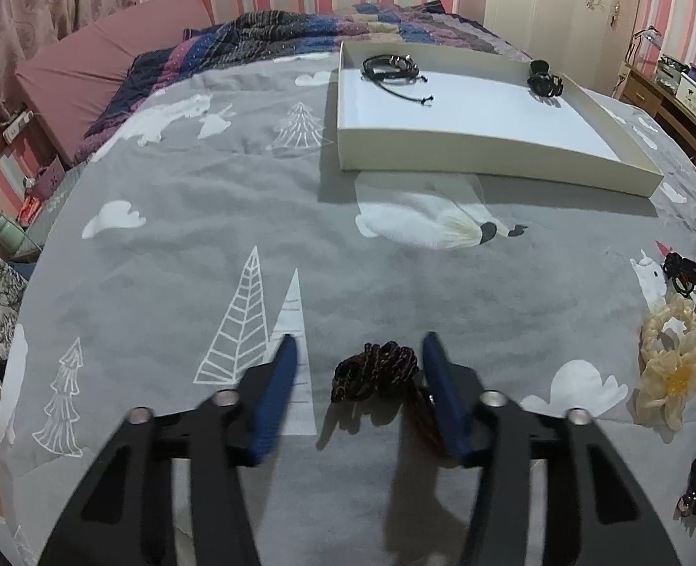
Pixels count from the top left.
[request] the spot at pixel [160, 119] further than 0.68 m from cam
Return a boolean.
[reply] false
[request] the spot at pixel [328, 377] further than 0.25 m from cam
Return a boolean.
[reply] false
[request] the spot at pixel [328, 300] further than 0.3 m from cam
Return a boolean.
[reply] false
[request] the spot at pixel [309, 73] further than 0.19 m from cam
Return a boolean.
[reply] true
